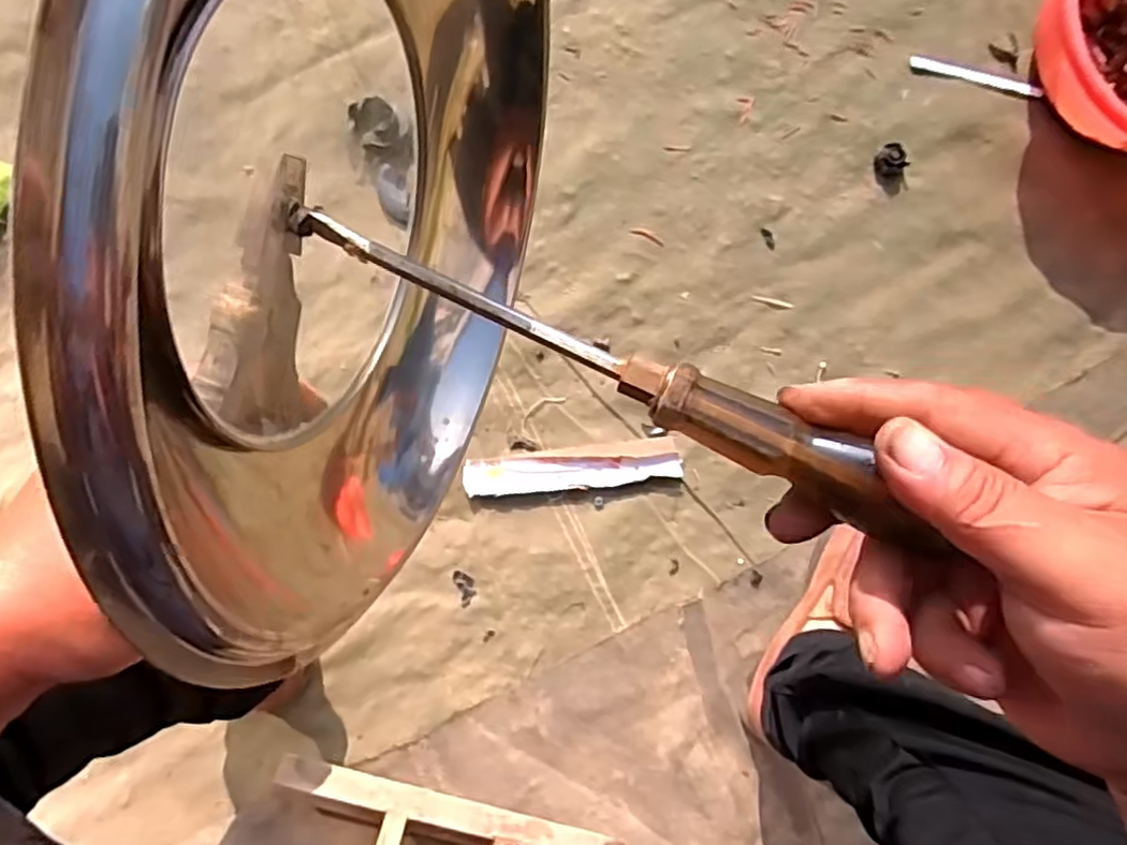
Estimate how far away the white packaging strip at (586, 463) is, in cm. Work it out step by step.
Edge pixels: (461, 481), (681, 457)
Physical size ≈ 21.0 cm
Apparent size = √((681 − 461)² + (481 − 457)²) = 221 px
Focal length ≈ 730 px
Depth = focal length × physical size / apparent size = 730 × 21.0 / 221 = 69.4 cm
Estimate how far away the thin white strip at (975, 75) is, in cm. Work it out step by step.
Edge pixels: (908, 62), (1042, 93)
Physical size ≈ 13.5 cm
Apparent size = √((1042 − 908)² + (93 − 62)²) = 138 px
Depth = focal length × physical size / apparent size = 730 × 13.5 / 138 = 71.4 cm
